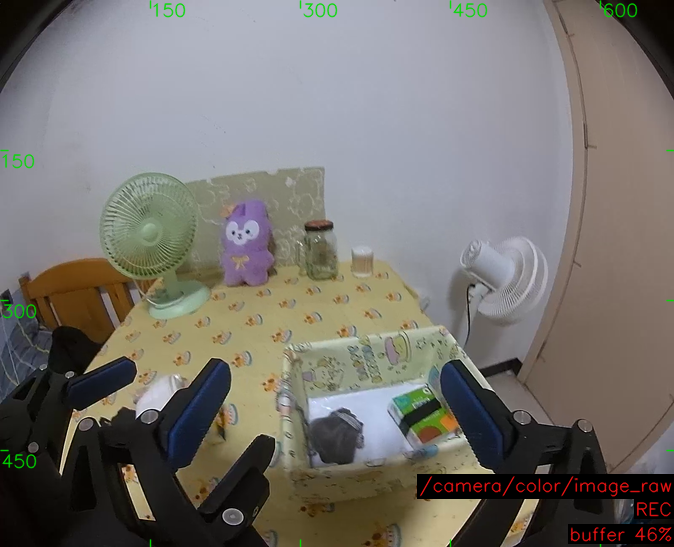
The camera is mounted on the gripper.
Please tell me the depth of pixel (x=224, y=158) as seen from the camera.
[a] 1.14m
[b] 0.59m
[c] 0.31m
[b]
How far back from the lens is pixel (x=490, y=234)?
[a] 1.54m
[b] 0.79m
[b]
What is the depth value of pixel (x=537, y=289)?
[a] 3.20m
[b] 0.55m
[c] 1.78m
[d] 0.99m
[b]
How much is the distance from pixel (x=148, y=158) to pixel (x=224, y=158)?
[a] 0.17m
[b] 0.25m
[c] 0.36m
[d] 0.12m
[b]
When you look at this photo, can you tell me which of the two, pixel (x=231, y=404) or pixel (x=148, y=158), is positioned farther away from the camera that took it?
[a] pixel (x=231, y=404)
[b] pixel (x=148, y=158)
[b]
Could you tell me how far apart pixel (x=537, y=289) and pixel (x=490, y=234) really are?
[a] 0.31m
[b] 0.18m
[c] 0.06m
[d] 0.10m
[a]
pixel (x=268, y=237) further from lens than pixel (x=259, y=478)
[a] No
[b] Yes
[b]
